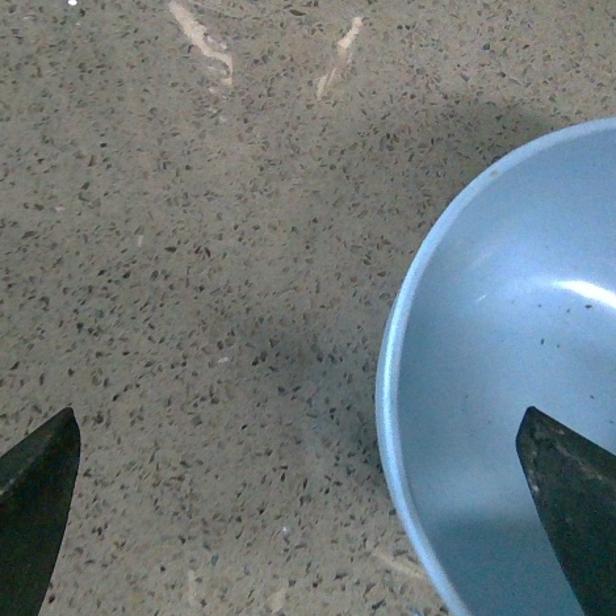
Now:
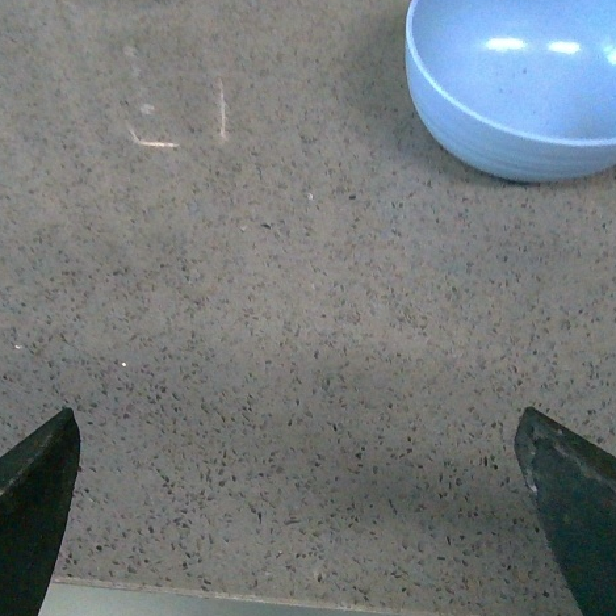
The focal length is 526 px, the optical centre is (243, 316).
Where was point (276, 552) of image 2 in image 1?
out of view
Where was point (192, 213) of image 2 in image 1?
[292, 555]
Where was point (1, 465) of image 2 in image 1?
on the gripper
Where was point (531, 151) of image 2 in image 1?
out of view
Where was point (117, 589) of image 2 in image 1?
out of view
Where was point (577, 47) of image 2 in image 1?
out of view
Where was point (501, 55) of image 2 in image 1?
out of view
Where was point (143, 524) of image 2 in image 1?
out of view
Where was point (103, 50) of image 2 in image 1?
[183, 112]
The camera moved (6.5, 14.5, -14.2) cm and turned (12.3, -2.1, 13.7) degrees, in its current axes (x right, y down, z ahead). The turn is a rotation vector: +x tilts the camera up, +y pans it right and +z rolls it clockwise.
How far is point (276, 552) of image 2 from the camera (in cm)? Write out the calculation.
Same point in image 1: out of view, so can't triangulate
Estimated depth ≈ 20.3 cm
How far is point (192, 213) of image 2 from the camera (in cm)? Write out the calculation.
Same point in image 1: (292, 555)
Lens distortion: small
With the camera's turn undone = (292, 555) rotated by (-12.3, 2.1, -13.7) degrees = (397, 685)
Shift in y = 685 − 213 = 472 px
Pixels from centre = 685 − 316 = 369 px
Depth = (focal length × move down − pixels from centre × move ahead) ÷ shift = (526 × 14.5 − 369 × (-14.2)) ÷ 472 = (7627 − (-5239.8)) ÷ 472 = 12866.8 ÷ 472 = 27.3 cm
